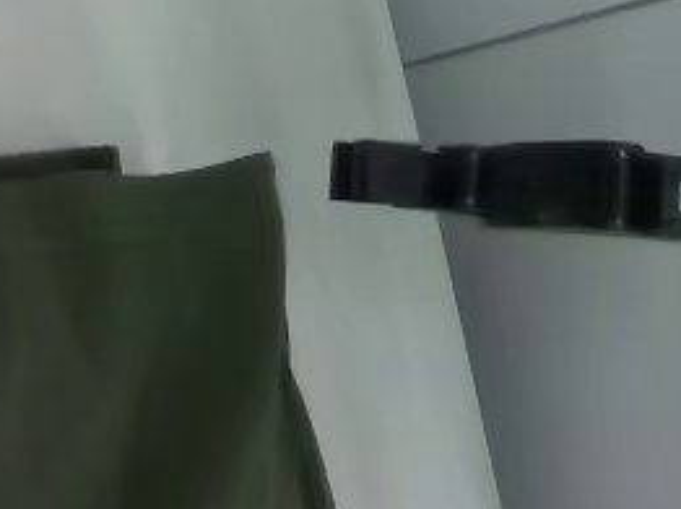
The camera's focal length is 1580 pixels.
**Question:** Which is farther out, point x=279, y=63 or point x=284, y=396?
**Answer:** In this photo, of point x=279, y=63 and point x=284, y=396, the more distant one is point x=279, y=63.

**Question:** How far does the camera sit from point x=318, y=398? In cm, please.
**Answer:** Seen from the camera, point x=318, y=398 lies at a depth of 60 centimetres.

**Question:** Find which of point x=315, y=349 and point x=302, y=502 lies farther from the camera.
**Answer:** In this photo, of point x=315, y=349 and point x=302, y=502, the more distant one is point x=315, y=349.

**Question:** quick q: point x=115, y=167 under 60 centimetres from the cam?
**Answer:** yes

